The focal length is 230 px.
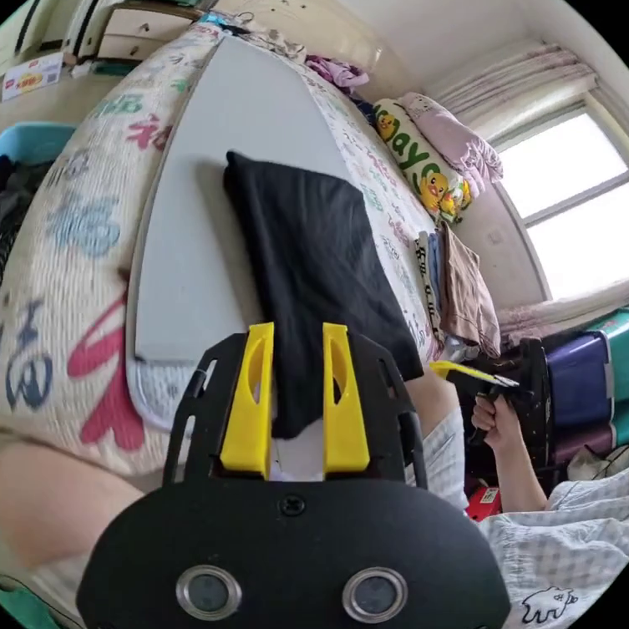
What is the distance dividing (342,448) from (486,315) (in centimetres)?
120.2

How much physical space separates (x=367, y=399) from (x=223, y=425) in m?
0.050

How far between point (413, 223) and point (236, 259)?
91.3cm

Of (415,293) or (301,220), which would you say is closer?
(301,220)

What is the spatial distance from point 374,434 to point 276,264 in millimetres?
224

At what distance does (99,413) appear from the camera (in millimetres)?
120

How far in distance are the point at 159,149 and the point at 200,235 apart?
0.172m

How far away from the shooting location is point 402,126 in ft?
4.006

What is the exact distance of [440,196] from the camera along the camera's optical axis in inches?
48.02

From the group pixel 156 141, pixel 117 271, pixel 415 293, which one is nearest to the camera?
pixel 117 271

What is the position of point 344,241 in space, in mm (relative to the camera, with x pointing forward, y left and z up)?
(354, -48, 112)

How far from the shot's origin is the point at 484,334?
92.8 cm

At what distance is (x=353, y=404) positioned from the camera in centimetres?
7.8

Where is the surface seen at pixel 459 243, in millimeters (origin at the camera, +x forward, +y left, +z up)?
(781, -553, 270)

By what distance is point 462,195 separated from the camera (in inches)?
48.79

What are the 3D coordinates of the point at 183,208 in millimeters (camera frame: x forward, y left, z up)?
(231, 150, 125)

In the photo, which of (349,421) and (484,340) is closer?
(349,421)

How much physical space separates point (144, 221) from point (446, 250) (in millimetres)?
837

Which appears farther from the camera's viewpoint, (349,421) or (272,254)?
(272,254)

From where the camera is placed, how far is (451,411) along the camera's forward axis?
43.9cm

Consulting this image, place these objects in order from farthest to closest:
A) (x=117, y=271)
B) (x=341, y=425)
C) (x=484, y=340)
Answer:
1. (x=484, y=340)
2. (x=117, y=271)
3. (x=341, y=425)

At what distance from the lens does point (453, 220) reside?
61.90 inches

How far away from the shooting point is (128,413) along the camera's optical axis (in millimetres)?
137
